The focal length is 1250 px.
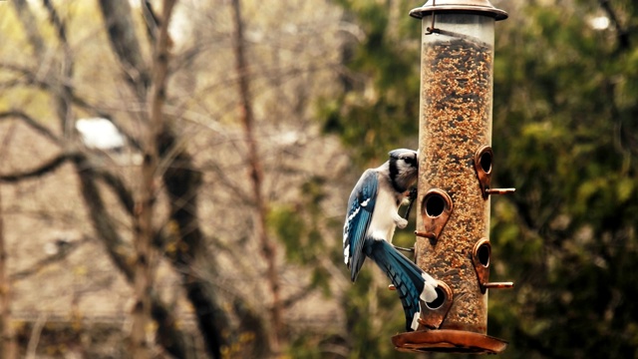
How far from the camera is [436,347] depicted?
22.4 ft

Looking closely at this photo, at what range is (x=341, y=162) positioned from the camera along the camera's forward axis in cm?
1784

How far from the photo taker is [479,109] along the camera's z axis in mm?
7172

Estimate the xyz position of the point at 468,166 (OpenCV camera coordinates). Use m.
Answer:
(0.85, -0.08, 7.14)

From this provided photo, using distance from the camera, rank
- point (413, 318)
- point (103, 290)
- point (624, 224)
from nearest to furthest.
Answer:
point (413, 318) → point (624, 224) → point (103, 290)

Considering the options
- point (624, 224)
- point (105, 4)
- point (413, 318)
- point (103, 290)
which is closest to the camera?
point (413, 318)

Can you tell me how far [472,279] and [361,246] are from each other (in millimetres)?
649

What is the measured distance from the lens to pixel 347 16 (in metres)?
17.3

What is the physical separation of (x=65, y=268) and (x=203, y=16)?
363 cm

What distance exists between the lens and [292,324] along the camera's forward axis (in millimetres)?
17594

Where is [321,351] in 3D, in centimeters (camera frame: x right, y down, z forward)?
(3, 215, 1566)

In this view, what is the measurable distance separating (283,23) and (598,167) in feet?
22.9

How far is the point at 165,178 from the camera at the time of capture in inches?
611

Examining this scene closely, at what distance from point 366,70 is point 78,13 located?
6.41 m

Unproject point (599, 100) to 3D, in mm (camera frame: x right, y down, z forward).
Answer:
(2973, -840, 13273)

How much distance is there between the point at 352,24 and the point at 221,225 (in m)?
3.34

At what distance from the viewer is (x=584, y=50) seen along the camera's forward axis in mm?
13078

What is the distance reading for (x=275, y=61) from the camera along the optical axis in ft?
59.0

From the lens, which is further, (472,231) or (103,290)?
(103,290)

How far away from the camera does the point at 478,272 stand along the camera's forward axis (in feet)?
23.1

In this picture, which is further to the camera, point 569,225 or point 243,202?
point 243,202

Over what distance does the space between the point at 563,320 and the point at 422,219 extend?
620 centimetres
